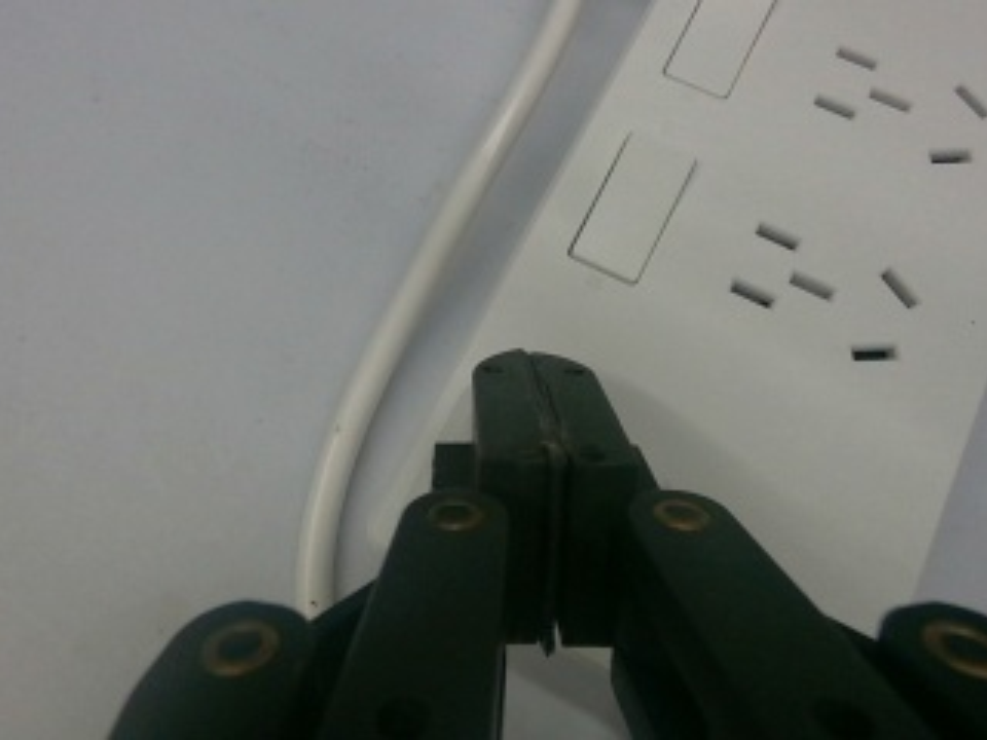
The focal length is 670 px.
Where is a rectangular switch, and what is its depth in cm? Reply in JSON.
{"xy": [633, 205], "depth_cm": 12.5}
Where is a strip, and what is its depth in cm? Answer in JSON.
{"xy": [800, 263], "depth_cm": 12.1}
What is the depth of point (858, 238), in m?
0.12
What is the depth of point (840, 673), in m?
0.05
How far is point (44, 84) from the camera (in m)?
0.17
